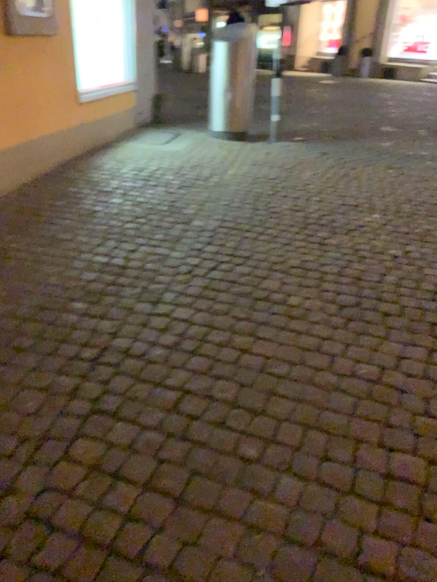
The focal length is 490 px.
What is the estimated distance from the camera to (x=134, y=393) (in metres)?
1.85

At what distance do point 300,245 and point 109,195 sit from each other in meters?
1.62

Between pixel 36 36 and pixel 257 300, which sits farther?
pixel 36 36

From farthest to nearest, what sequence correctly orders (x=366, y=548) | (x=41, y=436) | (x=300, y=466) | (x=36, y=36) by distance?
(x=36, y=36) → (x=41, y=436) → (x=300, y=466) → (x=366, y=548)

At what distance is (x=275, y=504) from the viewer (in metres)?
1.41

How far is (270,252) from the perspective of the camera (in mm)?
3021

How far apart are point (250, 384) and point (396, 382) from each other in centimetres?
57

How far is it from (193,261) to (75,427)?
1398mm

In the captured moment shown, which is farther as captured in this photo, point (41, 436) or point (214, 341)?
point (214, 341)

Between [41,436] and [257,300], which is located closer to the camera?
[41,436]

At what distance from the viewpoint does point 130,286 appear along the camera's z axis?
2.59 meters

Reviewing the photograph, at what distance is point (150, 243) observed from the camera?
3104mm

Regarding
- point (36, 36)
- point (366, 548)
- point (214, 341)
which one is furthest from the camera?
point (36, 36)

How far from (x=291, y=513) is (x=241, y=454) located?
10.0 inches

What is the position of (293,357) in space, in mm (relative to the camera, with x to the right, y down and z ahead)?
(320, 305, 2057)

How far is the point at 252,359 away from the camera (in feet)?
6.70

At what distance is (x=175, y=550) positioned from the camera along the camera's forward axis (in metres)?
1.28

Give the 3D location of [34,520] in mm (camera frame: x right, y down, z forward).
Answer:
(-514, 662, 1370)

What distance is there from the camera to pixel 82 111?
4.89m

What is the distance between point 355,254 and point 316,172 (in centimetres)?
193

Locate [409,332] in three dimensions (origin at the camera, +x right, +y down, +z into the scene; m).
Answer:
(0.88, 0.22, 2.24)

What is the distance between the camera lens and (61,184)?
3992mm

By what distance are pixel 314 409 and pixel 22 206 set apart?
2662mm
